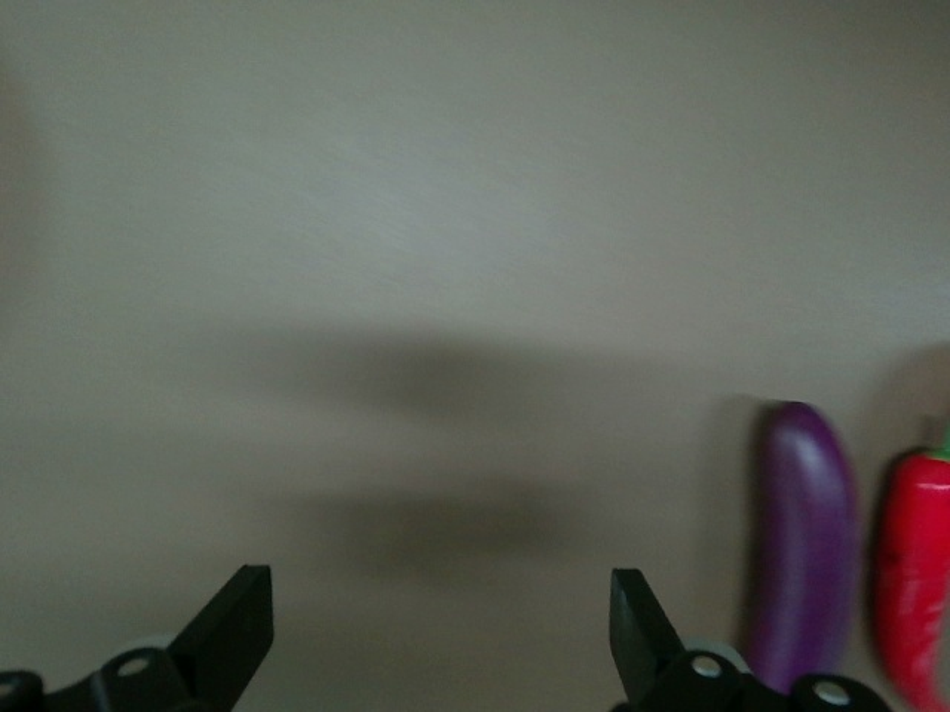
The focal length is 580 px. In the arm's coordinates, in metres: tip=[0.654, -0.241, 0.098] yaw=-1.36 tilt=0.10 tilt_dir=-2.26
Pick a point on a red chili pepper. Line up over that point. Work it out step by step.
Red chili pepper: pixel (912, 559)
Where the gripper would land: (443, 459)
Error right in the picture ~ 0.218 m
Error up in the picture ~ -0.052 m
Picture right, in the arm's axes = (cos(yaw), sin(yaw)) = (cos(-1.36), sin(-1.36)) = (0.209, -0.978)
Picture up, in the arm's axes = (-sin(yaw), cos(yaw)) = (0.978, 0.209)
Move = error right * picture right + error up * picture up = 0.218 * (0.209, -0.978) + (-0.052) * (0.978, 0.209) = (-0.005, -0.224) m
New position = tip + move = (0.654, -0.241) + (-0.005, -0.224) = (0.649, -0.465) m
Distance to move = sqrt((-0.005)**2 + (-0.224)**2) = 0.224 m
Lined up before the move (within 0.02 m)? 0.224 >= 0.02, so no
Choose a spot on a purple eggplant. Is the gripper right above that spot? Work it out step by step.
Purple eggplant: pixel (806, 508)
Where the gripper would land: (443, 459)
Error right in the picture ~ 0.159 m
Error up in the picture ~ -0.020 m
Picture right, in the arm's axes = (cos(yaw), sin(yaw)) = (cos(-1.36), sin(-1.36)) = (0.209, -0.978)
Picture up, in the arm's axes = (-sin(yaw), cos(yaw)) = (0.978, 0.209)
Move = error right * picture right + error up * picture up = 0.159 * (0.209, -0.978) + (-0.020) * (0.978, 0.209) = (0.014, -0.160) m
New position = tip + move = (0.654, -0.241) + (0.014, -0.160) = (0.668, -0.401) m
Distance to move = sqrt(0.014**2 + (-0.160)**2) = 0.161 m
Lined up (within 0.02 m)? 0.161 >= 0.02, so no
